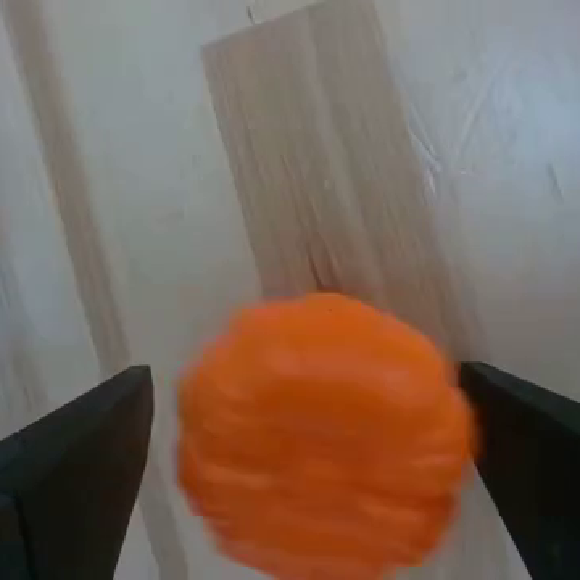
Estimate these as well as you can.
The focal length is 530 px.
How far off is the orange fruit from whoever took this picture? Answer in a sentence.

It's about 83 millimetres away.

